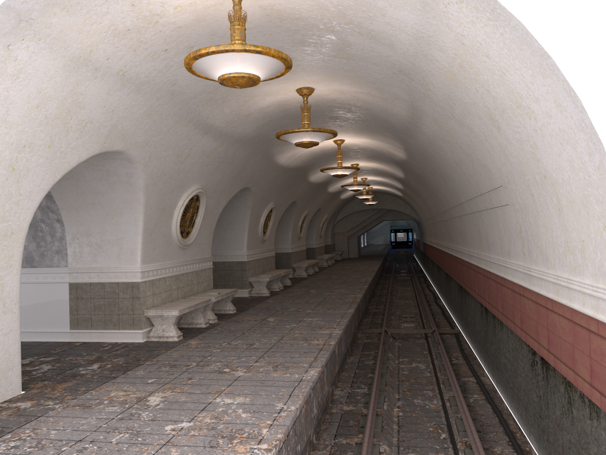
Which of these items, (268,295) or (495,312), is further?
(268,295)

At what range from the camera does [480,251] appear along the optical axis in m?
9.51

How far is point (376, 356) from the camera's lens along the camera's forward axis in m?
11.0

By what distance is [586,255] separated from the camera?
4046mm

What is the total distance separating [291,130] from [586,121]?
5.19 meters

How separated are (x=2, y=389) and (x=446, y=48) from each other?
221 inches

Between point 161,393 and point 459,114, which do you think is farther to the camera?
point 459,114

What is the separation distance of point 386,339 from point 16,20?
34.8ft

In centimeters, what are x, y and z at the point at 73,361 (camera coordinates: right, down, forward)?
(-318, 185, 725)

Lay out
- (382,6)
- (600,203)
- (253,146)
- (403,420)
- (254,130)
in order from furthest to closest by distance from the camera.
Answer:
(253,146) > (254,130) > (403,420) > (382,6) > (600,203)

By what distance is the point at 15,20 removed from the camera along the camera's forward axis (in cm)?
426

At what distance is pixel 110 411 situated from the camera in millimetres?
5104

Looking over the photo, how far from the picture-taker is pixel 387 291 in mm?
22973

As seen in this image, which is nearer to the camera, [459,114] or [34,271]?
[459,114]

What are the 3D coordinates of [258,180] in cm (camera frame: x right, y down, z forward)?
(-113, -119, 1324)

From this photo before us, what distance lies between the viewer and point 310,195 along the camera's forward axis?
20616 mm

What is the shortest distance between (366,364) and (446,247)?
22.3 ft

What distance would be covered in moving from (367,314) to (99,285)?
1023cm

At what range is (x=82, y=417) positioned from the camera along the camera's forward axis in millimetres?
4939

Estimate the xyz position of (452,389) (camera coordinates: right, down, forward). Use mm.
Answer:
(2431, 2633, 8536)

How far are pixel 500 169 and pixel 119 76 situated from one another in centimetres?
448

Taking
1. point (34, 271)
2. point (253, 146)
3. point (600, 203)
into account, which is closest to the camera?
point (600, 203)

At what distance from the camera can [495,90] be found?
4.64m
